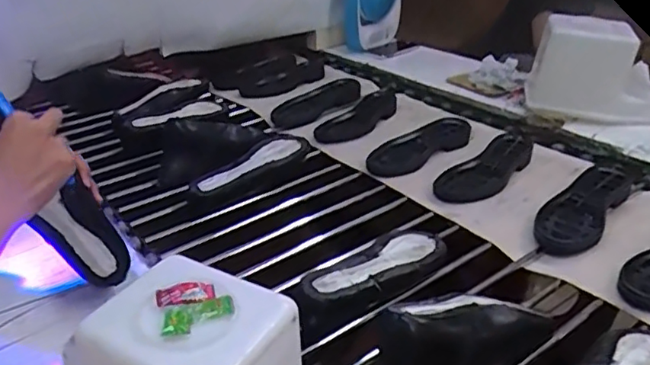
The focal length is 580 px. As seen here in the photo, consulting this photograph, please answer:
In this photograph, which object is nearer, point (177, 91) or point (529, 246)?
point (529, 246)

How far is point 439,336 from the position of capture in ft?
2.04

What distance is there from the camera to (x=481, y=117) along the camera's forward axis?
1.37 metres

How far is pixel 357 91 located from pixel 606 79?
0.54m

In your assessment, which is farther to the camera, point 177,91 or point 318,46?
point 318,46

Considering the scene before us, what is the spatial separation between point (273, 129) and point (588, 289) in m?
0.75

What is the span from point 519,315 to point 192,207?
552 mm

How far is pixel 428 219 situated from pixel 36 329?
61.4cm

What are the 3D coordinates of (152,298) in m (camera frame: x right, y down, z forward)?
(-0.148, 0.100, 0.486)

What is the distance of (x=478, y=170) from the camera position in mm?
1103

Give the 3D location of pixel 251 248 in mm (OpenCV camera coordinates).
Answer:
(-116, 104, 907)

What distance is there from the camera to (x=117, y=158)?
1.18 metres

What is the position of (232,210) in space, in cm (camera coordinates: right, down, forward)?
(-16.4, 5.0, 101.8)

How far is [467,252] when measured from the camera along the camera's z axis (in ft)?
2.98

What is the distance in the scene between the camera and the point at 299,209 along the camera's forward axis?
100.9 centimetres

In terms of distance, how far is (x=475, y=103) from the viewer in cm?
141.9

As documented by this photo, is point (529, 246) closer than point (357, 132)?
Yes

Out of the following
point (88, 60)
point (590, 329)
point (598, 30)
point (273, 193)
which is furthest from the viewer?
point (88, 60)

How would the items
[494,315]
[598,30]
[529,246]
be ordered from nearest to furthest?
1. [494,315]
2. [529,246]
3. [598,30]

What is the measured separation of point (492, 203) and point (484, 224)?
0.07 meters

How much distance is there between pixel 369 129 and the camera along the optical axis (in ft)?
4.26

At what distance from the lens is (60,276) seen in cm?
77.9

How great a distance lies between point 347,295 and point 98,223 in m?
0.33
